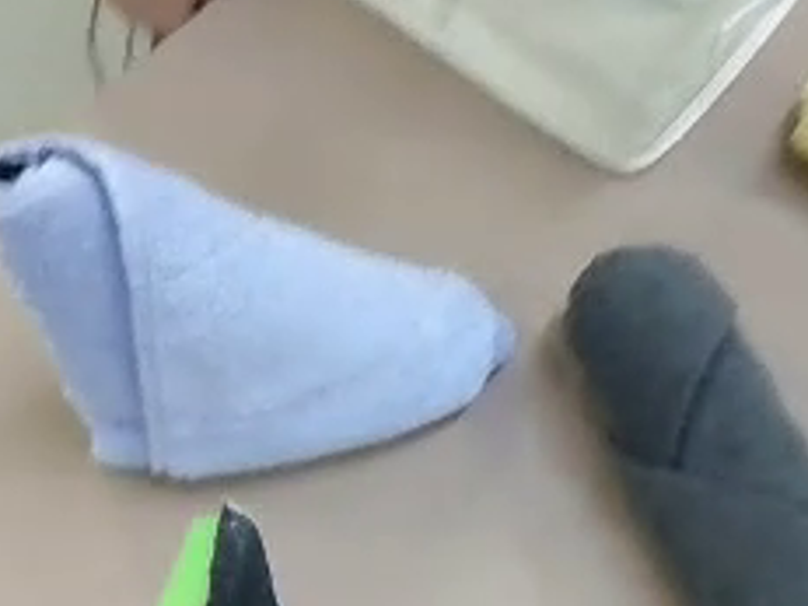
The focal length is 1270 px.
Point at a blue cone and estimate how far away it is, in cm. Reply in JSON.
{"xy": [229, 313], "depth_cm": 46.4}
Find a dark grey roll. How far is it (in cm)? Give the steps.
Position in the image: (729, 460)
Edge pixels: (631, 516), (791, 416)
Size in pixels = sqrt((791 - 631)^2 + (516 - 416)^2) = 189 px
True size: about 8.2 cm
Depth = focal length * true size / size in pixels = 1270 * 8.2 / 189 = 55.1 cm
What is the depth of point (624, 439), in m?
0.540
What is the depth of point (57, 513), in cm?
52.9
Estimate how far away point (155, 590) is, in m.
0.518
